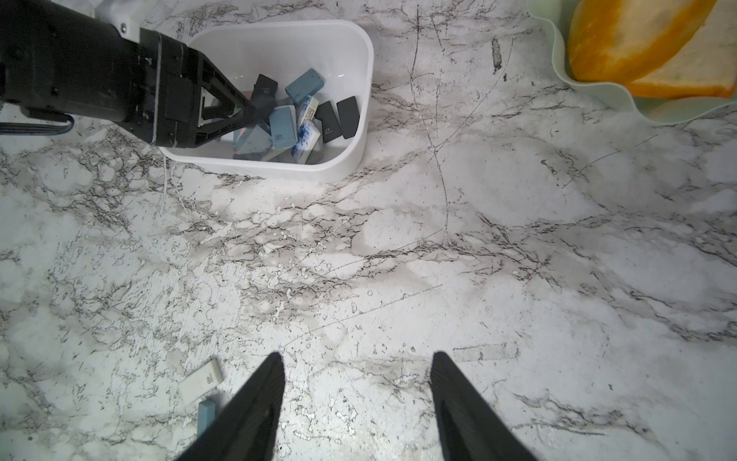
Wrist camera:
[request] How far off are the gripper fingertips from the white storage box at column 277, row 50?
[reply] 35.6 cm.
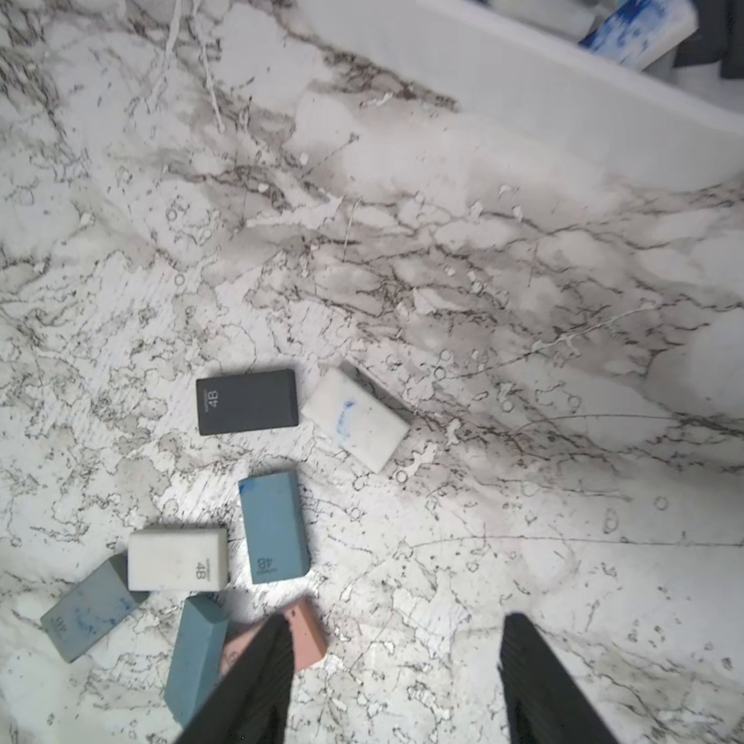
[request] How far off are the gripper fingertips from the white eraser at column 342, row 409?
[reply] 11.9 cm.
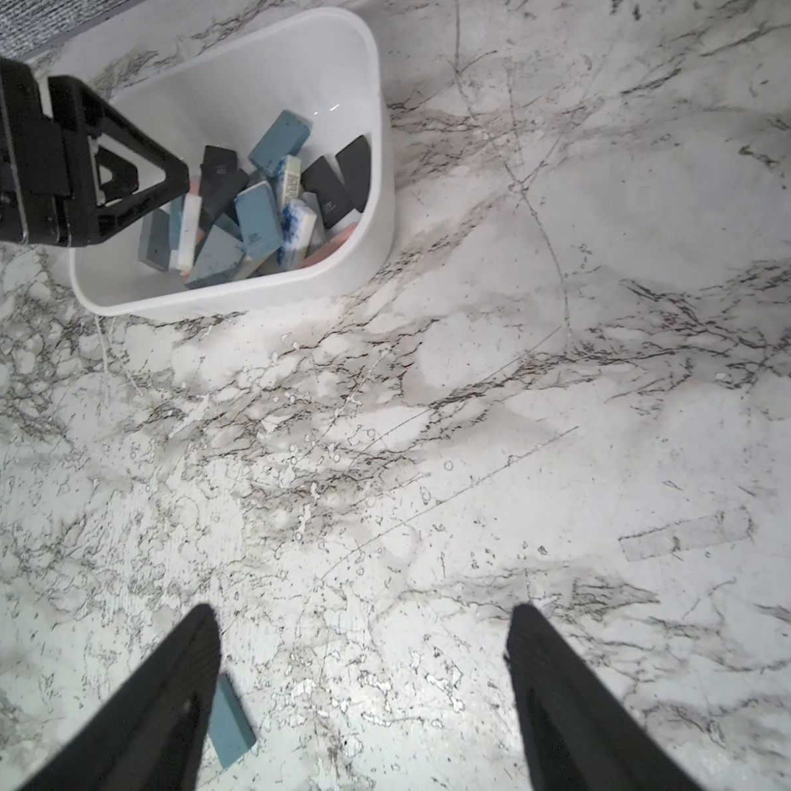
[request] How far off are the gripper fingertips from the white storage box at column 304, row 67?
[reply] 33.8 cm.
